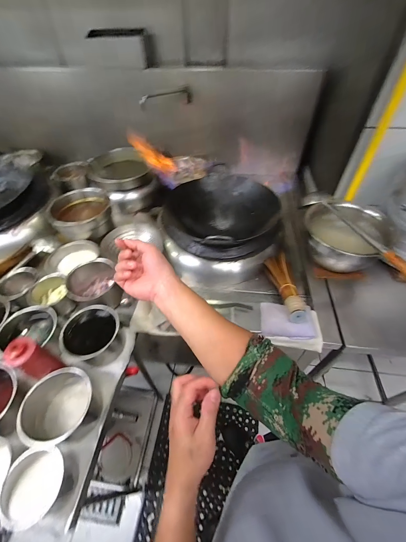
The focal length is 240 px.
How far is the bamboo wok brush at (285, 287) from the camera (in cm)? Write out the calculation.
Edges: (272, 256), (300, 323)
Actual span across the line of sight: about 23.5 cm
Span in pixels = sqrt((300 - 272)^2 + (323 - 256)^2) = 73 px
Depth = focal length * actual span / span in pixels = 240 * 23.5 / 73 = 77.3 cm
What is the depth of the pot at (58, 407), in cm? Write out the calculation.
Edges: (87, 375), (21, 442)
Actual span across the line of sight: about 22.6 cm
Span in pixels = sqrt((87 - 21)^2 + (442 - 375)^2) = 94 px
Depth = focal length * actual span / span in pixels = 240 * 22.6 / 94 = 57.7 cm
